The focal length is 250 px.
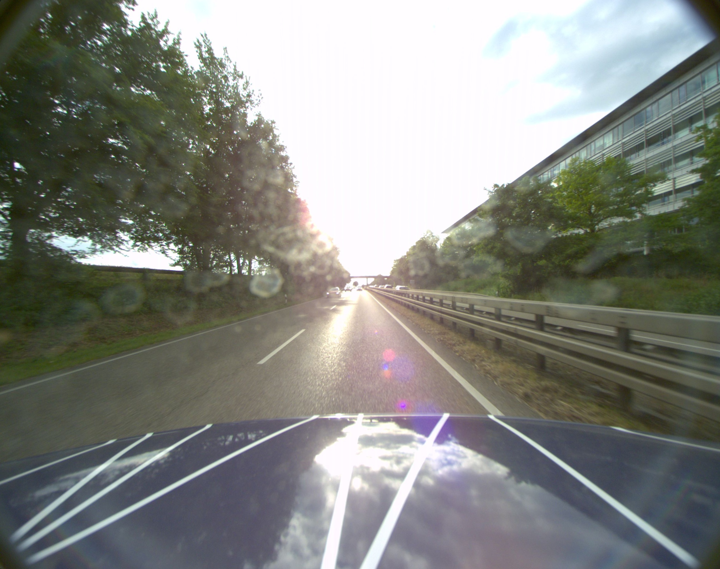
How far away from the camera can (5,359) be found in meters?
6.81

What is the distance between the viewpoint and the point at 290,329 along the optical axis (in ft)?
33.1

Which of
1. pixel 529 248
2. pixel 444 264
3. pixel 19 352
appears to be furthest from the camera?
pixel 444 264

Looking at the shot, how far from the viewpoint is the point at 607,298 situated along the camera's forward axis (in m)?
16.3

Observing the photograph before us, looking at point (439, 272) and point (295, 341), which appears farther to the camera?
point (439, 272)

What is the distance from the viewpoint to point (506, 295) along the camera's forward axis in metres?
27.2

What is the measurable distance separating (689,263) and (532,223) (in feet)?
37.8

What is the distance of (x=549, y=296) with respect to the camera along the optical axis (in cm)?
2096

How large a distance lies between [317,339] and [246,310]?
1528cm

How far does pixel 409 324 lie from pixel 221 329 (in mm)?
7843

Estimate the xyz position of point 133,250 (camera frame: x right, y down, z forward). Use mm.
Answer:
(-12192, -1972, 13499)

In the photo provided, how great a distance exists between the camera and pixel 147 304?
12.7 metres

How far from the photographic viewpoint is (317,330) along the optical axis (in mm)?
9460

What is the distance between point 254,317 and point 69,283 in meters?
7.15

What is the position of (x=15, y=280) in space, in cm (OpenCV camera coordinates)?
(-1144, -24, 835)

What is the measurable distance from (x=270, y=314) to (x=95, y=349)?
8.08 m

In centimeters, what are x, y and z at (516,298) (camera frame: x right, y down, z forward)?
(1546, 109, 2516)

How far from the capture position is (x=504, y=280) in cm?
3259

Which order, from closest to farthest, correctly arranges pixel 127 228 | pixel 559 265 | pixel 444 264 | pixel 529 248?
pixel 127 228 → pixel 529 248 → pixel 559 265 → pixel 444 264

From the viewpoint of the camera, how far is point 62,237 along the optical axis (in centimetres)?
1039

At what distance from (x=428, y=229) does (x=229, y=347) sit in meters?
58.3

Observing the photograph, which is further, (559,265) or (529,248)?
(559,265)

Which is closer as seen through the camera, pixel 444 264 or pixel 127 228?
pixel 127 228
